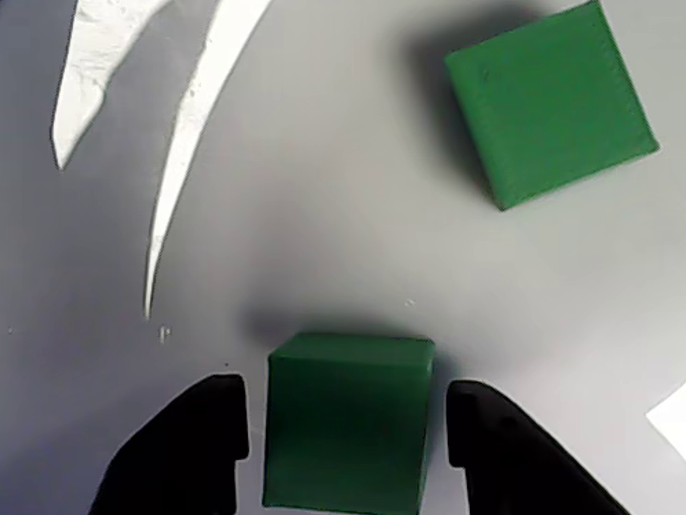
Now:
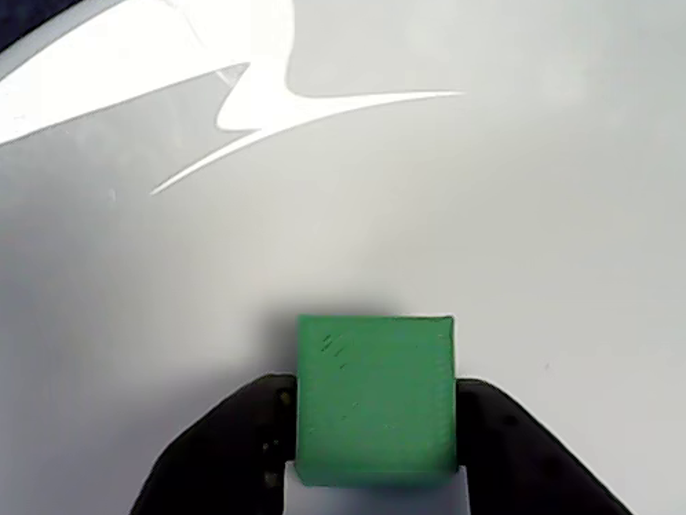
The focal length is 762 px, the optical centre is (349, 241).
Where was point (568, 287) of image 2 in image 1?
out of view
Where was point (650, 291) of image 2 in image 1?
out of view
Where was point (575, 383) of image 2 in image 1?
out of view
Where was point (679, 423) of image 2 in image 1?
out of view
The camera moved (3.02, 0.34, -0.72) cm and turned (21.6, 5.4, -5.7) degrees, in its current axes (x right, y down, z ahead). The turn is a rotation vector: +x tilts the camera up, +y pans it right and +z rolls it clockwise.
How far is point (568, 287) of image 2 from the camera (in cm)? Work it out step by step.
Same point in image 1: out of view, so can't triangulate
Depth ≈ 11.8 cm
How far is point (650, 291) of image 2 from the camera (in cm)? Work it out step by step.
Same point in image 1: out of view, so can't triangulate
Depth ≈ 11.7 cm
